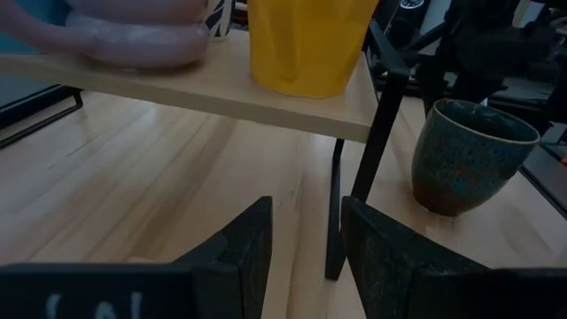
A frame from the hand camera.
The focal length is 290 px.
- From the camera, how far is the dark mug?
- The depth is 26 centimeters.
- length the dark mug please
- It measures roughly 13 centimeters.
